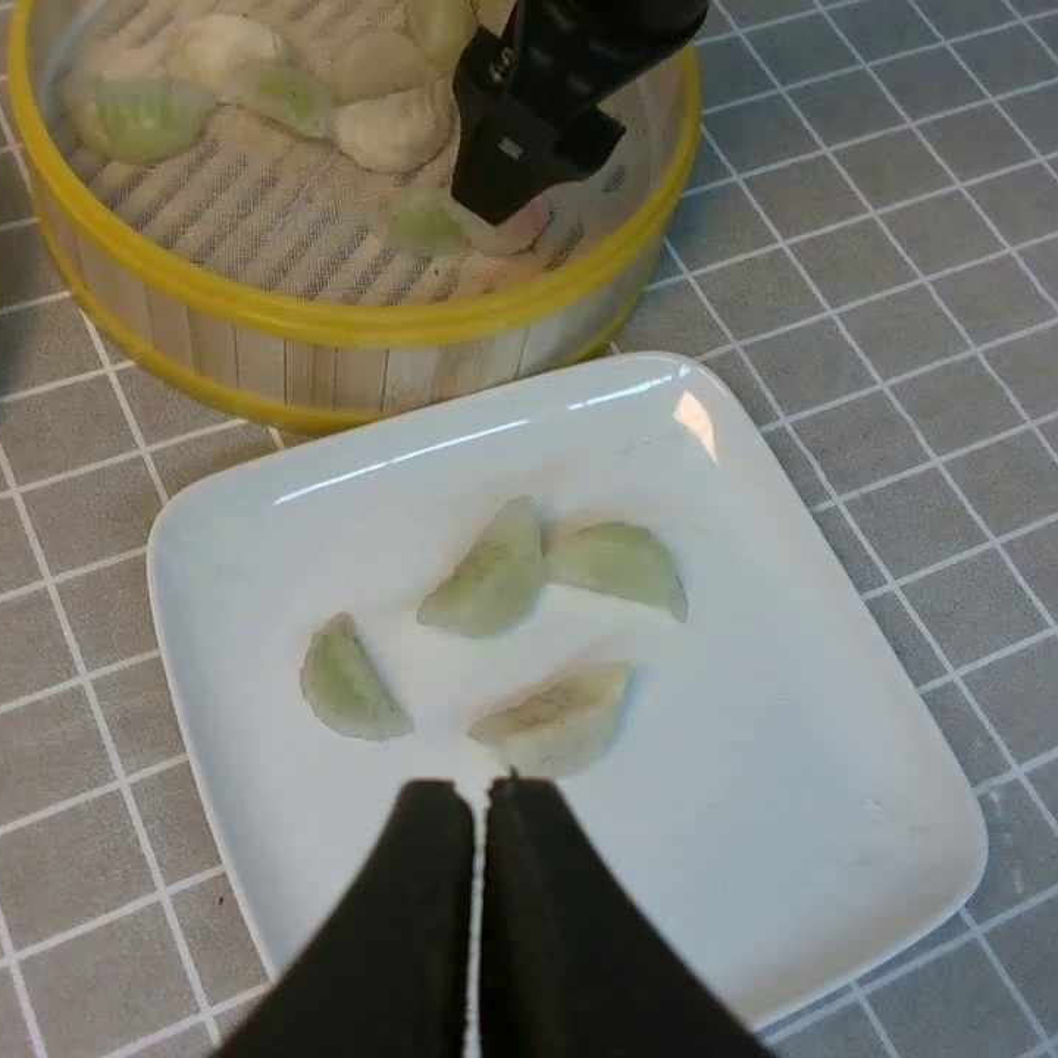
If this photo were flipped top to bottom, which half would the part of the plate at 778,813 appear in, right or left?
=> Right.
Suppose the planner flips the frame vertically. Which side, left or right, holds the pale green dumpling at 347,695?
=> Left.
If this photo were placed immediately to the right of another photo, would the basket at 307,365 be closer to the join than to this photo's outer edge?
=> Yes.
